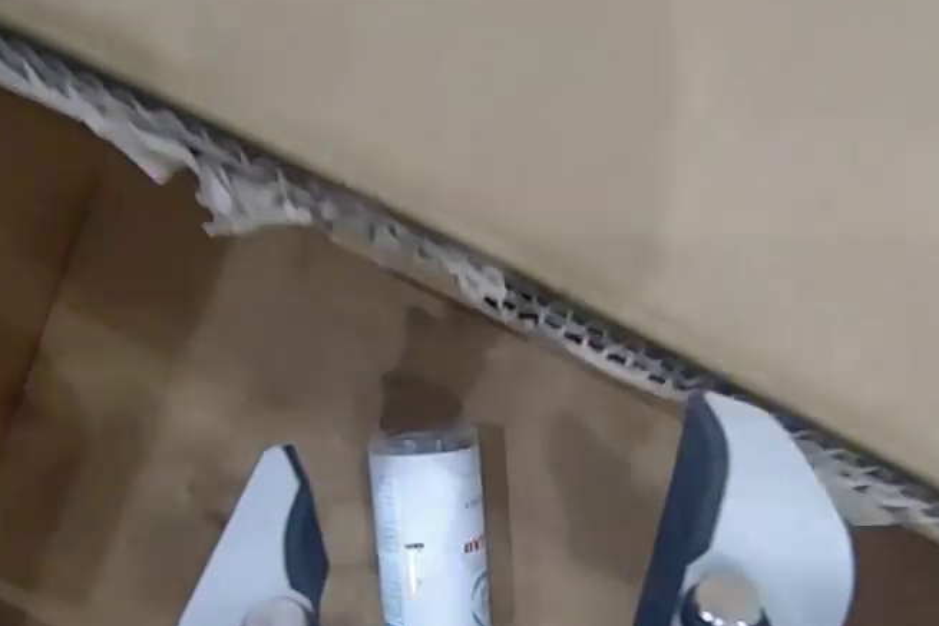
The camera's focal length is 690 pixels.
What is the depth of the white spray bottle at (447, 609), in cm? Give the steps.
Real span ~ 3.7 cm
Edges: (381, 614), (490, 606)
Apparent span = sqrt((490 - 381)**2 + (614 - 606)**2) = 109 px
Distance from the camera = focal length * real span / apparent span = 690 * 3.7 / 109 = 23.4 cm
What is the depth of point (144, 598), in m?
0.283
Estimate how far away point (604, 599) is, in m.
0.276
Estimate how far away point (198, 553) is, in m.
0.280
